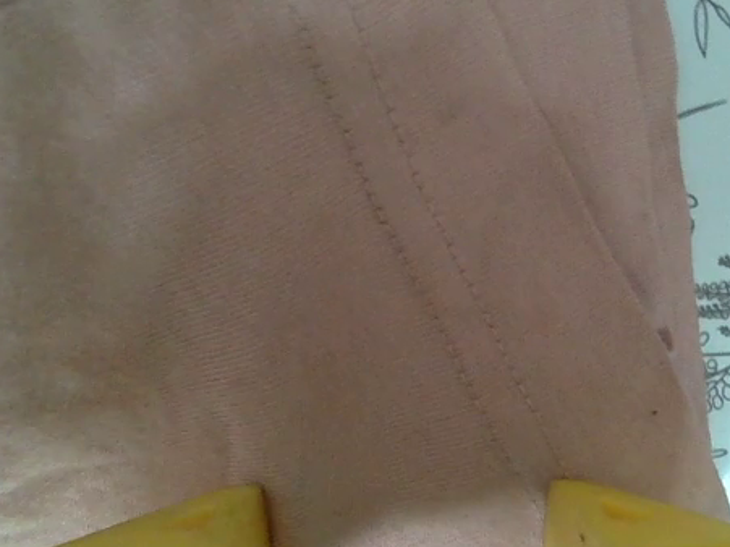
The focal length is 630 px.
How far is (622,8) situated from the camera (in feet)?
0.275

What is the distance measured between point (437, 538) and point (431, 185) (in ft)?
0.179

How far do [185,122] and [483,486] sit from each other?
68 millimetres

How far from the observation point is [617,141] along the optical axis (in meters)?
0.087

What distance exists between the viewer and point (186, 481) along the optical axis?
9.8 centimetres

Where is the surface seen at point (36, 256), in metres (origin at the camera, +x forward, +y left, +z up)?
(0.093, 0.047, 0.002)

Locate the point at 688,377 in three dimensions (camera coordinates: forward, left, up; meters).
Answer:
(0.094, -0.050, -0.016)

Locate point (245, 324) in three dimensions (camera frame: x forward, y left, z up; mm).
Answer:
(92, 17, -7)

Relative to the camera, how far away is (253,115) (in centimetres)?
8.6

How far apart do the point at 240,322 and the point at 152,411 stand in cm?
2.0

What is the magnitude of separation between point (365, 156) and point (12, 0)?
0.050 meters

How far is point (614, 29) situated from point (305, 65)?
0.139ft

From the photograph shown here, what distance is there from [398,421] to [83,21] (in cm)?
7.0

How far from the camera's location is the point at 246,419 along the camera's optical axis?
95 millimetres

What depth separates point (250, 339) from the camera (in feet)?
0.304

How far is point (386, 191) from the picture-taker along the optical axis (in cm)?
8.7

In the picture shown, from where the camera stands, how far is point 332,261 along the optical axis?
0.090 m

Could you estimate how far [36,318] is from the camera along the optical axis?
95mm
